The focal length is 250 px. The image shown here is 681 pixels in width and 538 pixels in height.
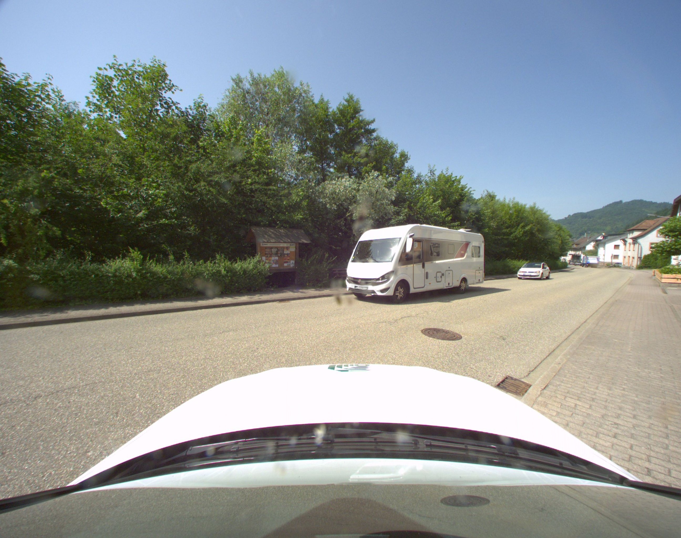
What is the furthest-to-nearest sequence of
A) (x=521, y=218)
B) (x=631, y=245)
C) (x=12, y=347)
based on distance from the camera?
(x=631, y=245) → (x=521, y=218) → (x=12, y=347)

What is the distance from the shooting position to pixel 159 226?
10.0 meters

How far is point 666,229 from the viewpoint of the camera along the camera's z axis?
2506 centimetres

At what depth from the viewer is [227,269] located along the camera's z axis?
8.93m

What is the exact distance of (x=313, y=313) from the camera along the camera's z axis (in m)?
6.80

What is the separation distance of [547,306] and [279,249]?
10.7 m

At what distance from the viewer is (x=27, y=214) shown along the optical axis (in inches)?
255

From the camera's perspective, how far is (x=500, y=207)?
118ft

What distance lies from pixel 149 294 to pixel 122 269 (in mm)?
990

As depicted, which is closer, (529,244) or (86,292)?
(86,292)

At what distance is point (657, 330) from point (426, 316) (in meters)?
4.93

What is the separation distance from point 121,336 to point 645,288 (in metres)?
25.8

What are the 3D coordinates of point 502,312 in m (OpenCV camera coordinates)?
(4.73, 1.32, 7.64)

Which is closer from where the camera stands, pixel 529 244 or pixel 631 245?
pixel 529 244

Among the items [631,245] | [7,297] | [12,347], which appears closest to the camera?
[12,347]

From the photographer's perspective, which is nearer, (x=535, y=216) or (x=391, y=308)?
(x=391, y=308)

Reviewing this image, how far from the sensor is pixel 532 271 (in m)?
21.0

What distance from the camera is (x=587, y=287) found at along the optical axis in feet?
52.5

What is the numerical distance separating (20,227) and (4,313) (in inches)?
86.6

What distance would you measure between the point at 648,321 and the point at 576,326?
6.85 ft

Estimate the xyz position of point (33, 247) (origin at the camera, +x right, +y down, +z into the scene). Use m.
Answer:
(-8.96, -0.56, 7.33)

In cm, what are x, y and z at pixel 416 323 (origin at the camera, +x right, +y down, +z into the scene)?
(166, 130, 594)

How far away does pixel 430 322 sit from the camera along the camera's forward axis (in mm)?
6185
